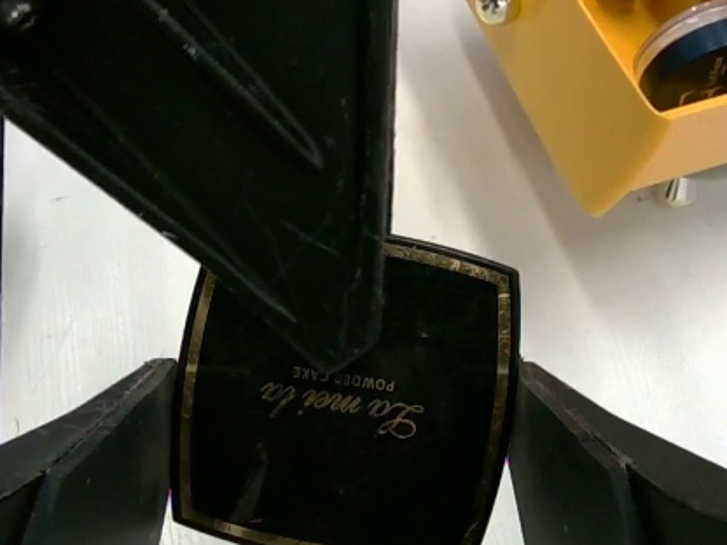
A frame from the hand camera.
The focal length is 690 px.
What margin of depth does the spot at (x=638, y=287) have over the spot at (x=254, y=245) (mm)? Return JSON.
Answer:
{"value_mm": 329}
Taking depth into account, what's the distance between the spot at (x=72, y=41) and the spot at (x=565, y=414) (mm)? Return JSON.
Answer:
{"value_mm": 91}
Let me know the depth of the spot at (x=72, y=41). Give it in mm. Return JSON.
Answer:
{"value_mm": 94}
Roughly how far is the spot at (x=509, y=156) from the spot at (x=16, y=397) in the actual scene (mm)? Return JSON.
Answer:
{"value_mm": 344}
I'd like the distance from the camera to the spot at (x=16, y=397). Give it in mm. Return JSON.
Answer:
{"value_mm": 381}
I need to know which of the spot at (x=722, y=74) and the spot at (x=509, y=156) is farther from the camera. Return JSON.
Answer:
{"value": "spot at (x=509, y=156)"}
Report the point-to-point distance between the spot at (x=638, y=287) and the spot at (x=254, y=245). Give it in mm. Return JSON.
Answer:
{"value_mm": 380}
